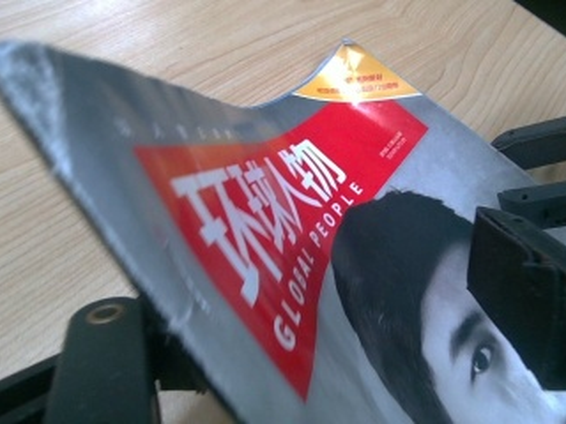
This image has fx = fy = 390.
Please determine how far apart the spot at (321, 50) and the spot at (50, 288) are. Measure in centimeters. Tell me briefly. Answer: About 17.9 cm, straight-line.
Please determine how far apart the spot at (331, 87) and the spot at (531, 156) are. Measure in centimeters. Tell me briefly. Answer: About 11.0 cm, straight-line.
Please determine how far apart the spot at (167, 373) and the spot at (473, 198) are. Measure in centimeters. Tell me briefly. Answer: About 16.2 cm, straight-line.
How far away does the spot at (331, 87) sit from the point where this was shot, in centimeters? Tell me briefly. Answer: Close to 20.6 cm.
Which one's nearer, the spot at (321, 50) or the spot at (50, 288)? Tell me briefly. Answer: The spot at (50, 288), I think.
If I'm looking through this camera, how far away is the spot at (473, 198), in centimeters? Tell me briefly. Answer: About 18.0 cm from the camera.
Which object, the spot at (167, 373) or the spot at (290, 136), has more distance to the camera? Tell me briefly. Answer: The spot at (290, 136) is further away.
